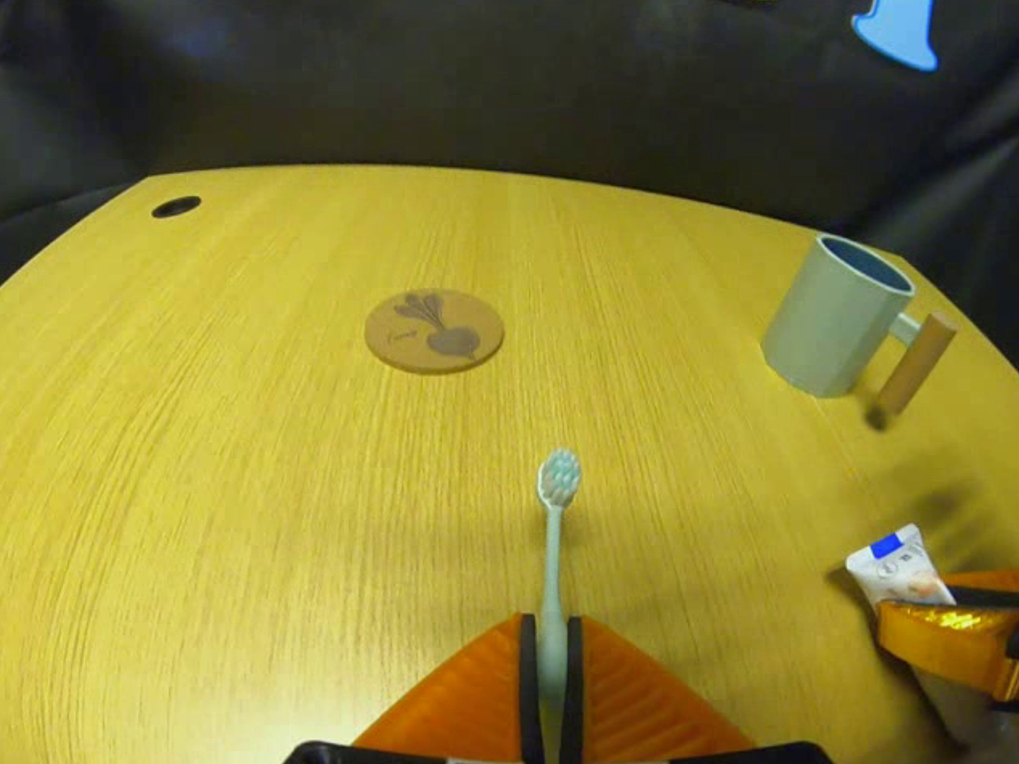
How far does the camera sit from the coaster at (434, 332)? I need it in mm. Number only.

274

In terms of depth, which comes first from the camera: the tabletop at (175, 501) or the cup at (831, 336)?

tabletop

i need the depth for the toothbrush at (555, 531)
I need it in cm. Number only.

17.0

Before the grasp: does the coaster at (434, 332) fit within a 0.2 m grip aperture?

Yes

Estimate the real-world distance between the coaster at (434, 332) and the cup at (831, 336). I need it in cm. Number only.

23.1

